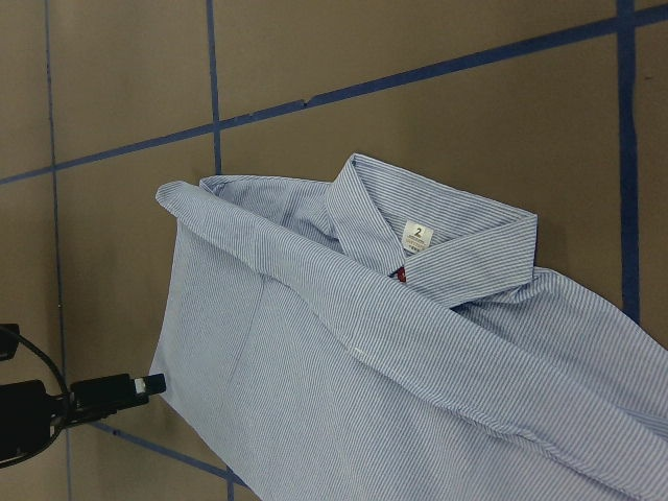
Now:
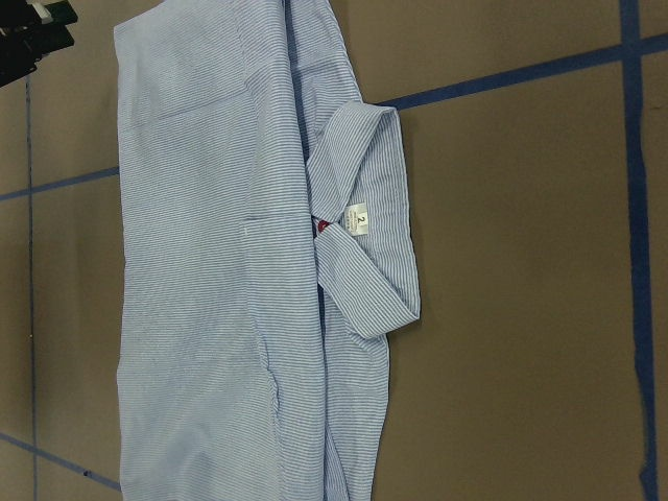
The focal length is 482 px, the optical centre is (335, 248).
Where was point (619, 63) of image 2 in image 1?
[614, 34]
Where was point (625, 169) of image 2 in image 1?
[618, 136]
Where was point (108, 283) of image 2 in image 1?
[131, 254]
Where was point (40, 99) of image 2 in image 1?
[61, 79]
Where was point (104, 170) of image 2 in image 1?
[125, 147]
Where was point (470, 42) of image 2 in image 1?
[473, 16]
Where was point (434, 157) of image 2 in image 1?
[439, 127]
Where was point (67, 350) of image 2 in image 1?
[93, 318]
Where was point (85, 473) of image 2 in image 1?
[113, 432]
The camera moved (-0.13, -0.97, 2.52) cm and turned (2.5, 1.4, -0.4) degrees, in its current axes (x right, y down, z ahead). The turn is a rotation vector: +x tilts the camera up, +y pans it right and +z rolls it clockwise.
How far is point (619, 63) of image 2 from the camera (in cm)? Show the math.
Match in image 1: (614, 34)
Lens distortion: small
With the camera's turn undone = (614, 34) rotated by (-2.5, -1.4, 0.4) degrees = (595, 63)
Shift in x = 595 − 619 = -24 px
Pixels from centre = 595 − 335 = 260 px
Depth = (focal length × move right − pixels from centre × move ahead) ÷ shift = (482 × (-0.13) − 260 × 2.52) ÷ (-24) = (-62.66 − 655.2) ÷ (-24) = -717.86 ÷ (-24) = 29.9 cm
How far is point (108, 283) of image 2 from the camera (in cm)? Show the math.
Match in image 1: (131, 254)
Lens distortion: small
With the camera's turn undone = (131, 254) rotated by (-2.5, -1.4, 0.4) degrees = (117, 274)
Shift in x = 117 − 108 = 9 px, too small to triangulate
Estimated depth ≈ 59.3 cm
